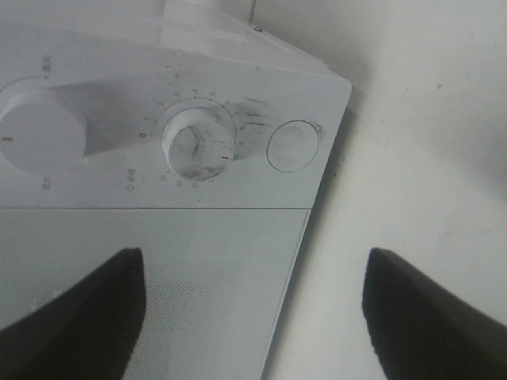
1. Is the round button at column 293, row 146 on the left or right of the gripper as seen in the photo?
right
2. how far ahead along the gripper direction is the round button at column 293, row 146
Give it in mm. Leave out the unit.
135
